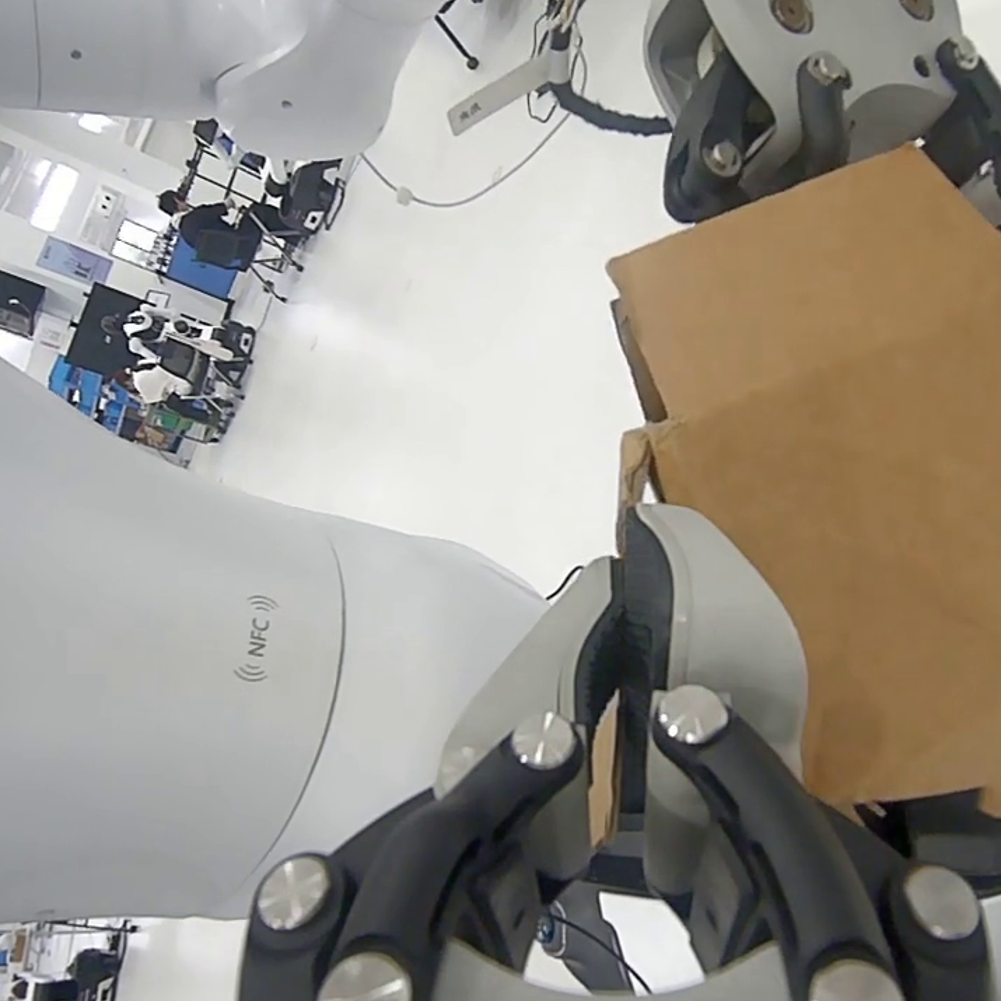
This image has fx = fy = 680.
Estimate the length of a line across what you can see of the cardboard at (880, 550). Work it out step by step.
Physical size ≈ 12.4 cm
Opposite edges: (784, 194), (946, 791)
Apparent size = √((946 - 784)² + (791 - 194)²) = 619 px
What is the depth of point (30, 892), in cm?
23.4
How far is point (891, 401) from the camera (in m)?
0.123
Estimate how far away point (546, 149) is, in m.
2.357
